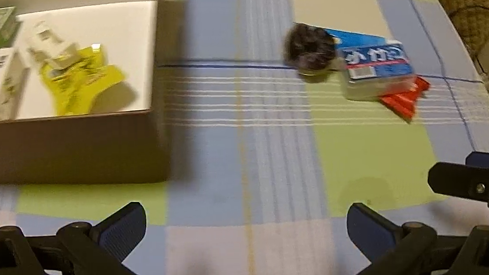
gripper aperture needed for the dark scrunchie? Answer in mm. Answer in a sentence.
Answer:
In reality, the dark scrunchie is 56 millimetres wide.
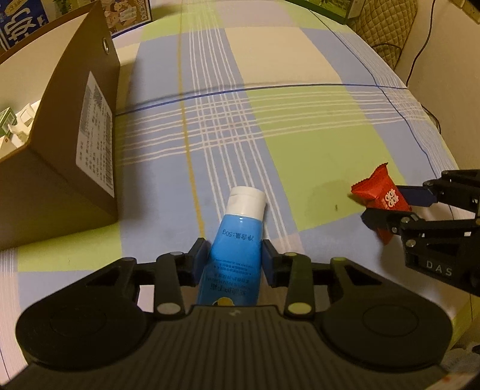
gripper aperture needed for the white cap? Answer in mm. Answer in a sentence.
Answer:
In reality, the white cap is 27 millimetres wide.
